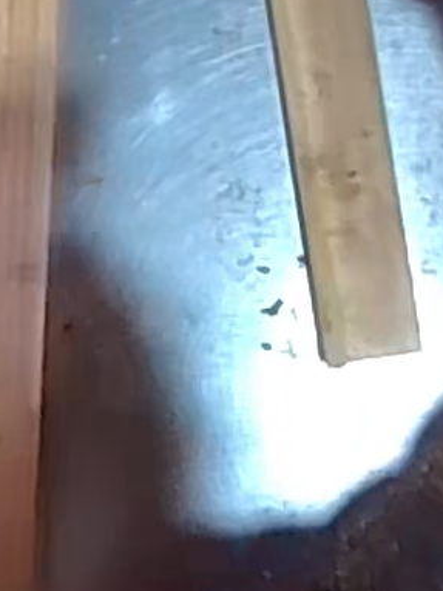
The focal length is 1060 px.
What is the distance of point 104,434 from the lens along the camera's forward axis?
1.930ft

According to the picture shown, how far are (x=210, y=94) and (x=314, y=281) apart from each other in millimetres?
117

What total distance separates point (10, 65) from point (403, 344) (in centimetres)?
25.5

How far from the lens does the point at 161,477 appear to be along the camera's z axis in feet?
1.93

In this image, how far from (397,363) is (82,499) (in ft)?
0.61

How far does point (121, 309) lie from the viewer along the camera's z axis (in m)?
0.59

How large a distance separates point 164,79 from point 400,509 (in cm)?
26.5

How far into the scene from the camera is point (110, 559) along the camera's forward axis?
588 mm

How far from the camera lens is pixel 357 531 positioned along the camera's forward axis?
582mm

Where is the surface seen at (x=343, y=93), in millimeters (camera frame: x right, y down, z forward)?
(65, -108, 560)

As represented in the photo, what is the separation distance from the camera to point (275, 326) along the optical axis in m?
0.58

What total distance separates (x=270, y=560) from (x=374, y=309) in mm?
147

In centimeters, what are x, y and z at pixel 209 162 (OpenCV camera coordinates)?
(-0.7, -7.3, 57.9)

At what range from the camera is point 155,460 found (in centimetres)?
59.0

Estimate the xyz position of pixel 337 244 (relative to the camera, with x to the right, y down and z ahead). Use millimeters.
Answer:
(60, -27, 559)

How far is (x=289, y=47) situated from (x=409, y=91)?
0.07 metres

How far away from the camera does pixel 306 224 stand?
1.880 feet

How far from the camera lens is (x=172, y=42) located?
22.76 inches
